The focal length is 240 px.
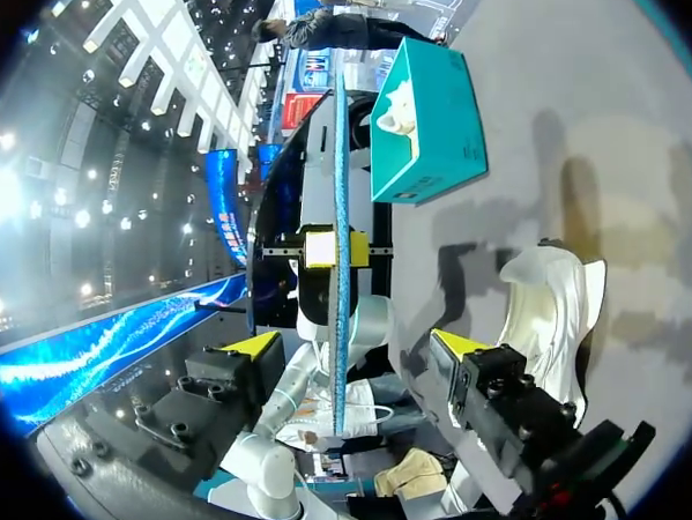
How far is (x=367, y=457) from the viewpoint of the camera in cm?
251.6

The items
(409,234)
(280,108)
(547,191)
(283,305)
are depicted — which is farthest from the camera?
(280,108)

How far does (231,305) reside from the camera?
6.31m

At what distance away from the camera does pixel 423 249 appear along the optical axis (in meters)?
0.67

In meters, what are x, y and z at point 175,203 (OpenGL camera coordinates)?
(-4.226, 1.304, -4.842)

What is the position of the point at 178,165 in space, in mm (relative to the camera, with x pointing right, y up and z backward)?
(-4204, 2256, -4716)

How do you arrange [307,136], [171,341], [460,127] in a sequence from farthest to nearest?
[171,341], [307,136], [460,127]

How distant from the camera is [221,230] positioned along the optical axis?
5.87 m

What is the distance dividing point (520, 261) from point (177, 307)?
669.1 centimetres

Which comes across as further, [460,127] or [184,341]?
[184,341]

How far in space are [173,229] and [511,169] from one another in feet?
21.21

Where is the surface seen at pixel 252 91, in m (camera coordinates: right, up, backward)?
(-2.925, 5.041, -5.762)

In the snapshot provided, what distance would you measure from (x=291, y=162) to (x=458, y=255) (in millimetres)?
2513

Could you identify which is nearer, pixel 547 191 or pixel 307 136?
pixel 547 191

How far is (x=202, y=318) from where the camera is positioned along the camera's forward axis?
18.946 feet

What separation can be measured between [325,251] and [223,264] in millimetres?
7021

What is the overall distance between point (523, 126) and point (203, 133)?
7.30m

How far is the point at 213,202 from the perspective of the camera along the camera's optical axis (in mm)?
5713

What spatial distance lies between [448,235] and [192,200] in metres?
6.63

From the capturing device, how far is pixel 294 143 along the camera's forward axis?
2530 millimetres

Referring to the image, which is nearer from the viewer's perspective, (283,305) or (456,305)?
(456,305)

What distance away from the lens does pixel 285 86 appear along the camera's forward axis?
18.257ft

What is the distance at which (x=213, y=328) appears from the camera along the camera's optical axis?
6009 millimetres
